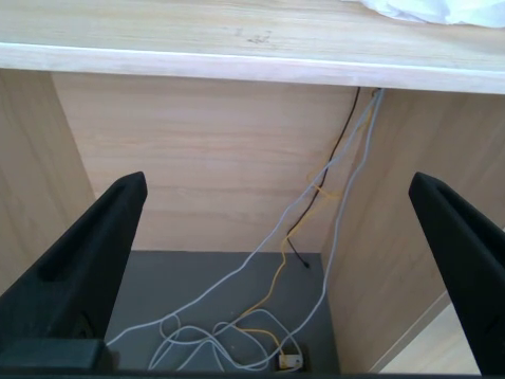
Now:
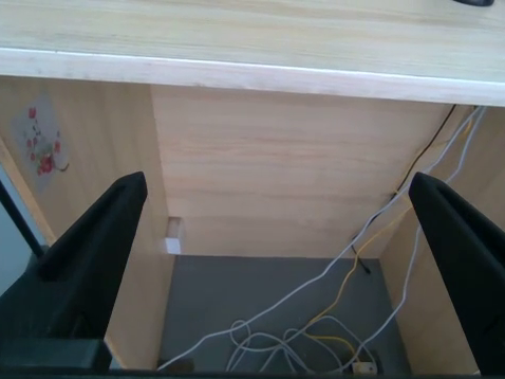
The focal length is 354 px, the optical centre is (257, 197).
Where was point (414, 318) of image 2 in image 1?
[341, 311]
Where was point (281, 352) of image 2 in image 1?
[208, 344]
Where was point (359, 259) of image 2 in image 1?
[297, 253]
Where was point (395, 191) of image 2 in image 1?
[320, 184]
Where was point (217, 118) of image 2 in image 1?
[124, 110]
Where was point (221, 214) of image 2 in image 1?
[151, 207]
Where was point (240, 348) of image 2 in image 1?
[167, 341]
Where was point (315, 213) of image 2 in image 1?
[244, 206]
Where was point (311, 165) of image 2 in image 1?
[228, 158]
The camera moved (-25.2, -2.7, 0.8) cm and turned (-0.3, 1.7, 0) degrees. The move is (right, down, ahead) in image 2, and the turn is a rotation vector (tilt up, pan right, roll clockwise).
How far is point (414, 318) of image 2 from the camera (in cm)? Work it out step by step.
Same point in image 1: (341, 311)
Lens distortion: small
Corrected for the turn = (341, 311) rotated by (0.3, -1.7, 0) degrees = (330, 308)
Disparity in x = 330 - 414 = -84 px
Pixels from centre = 330 - 257 = 73 px
Depth = (focal length * move right - pixels from centre * move ahead) / disparity = (354 * (-25.2) - 73 * 0.8) / (-84) = (-8920.8 - 58.4) / (-84) = -8979.2 / (-84) = 106.9 cm
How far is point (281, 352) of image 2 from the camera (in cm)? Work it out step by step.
Same point in image 1: (208, 344)
Lens distortion: small
Corrected for the turn = (208, 344) rotated by (0.3, -1.7, 0) degrees = (197, 342)
Disparity in x = 197 - 281 = -84 px
Pixels from centre = 197 - 257 = -60 px
Depth = (focal length * move right - pixels from centre * move ahead) / disparity = (354 * (-25.2) - (-60) * 0.8) / (-84) = (-8920.8 - (-48)) / (-84) = -8872.8 / (-84) = 105.6 cm
